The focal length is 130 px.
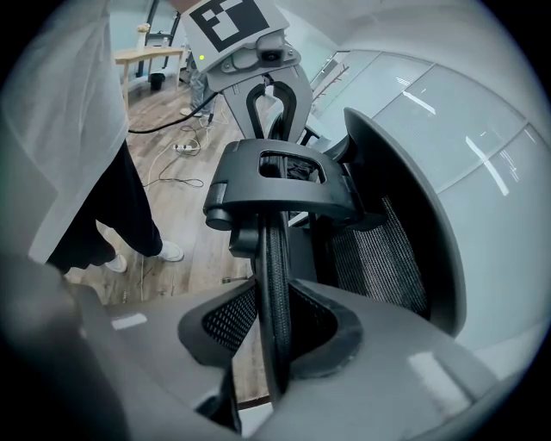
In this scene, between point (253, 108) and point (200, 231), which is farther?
point (200, 231)

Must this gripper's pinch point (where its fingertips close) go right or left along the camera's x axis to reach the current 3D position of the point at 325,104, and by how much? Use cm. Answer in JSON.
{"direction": "right", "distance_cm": 96.7}

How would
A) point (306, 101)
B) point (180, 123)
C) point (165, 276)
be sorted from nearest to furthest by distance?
point (306, 101) → point (165, 276) → point (180, 123)

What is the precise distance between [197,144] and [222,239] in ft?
3.839

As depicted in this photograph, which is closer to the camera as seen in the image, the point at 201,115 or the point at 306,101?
the point at 306,101

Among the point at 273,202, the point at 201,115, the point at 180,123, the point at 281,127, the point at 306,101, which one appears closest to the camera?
the point at 273,202

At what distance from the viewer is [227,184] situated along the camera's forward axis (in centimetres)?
10.0

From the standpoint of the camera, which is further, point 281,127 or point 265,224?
point 281,127

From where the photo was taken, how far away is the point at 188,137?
122.2cm

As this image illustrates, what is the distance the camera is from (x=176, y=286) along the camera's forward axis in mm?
707

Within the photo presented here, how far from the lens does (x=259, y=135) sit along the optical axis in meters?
0.147

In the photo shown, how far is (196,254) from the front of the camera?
872mm

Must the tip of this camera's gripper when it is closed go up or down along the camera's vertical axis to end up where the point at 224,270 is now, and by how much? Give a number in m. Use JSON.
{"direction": "down", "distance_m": 0.338}

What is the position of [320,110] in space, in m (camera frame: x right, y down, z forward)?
(0.876, -2.107, 2.016)

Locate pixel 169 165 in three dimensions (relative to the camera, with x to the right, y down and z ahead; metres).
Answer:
(-1.020, -0.514, 0.993)

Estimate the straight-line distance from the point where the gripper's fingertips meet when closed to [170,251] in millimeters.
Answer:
979

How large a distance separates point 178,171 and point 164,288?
3.290 feet

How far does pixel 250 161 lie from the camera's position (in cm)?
10.8

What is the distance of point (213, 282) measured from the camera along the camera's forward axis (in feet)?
2.783

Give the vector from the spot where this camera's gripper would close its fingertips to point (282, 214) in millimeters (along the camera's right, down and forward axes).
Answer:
(13, -57, 4)

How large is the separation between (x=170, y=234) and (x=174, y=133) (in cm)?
125.3

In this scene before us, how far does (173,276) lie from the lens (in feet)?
2.371

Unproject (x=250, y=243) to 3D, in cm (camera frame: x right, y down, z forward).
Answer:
(-2.1, 2.0, 10.4)

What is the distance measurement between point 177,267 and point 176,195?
1.939 ft

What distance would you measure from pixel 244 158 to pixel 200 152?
1.549m

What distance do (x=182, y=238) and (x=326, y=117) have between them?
269.1 centimetres

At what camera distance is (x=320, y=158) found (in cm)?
11.9
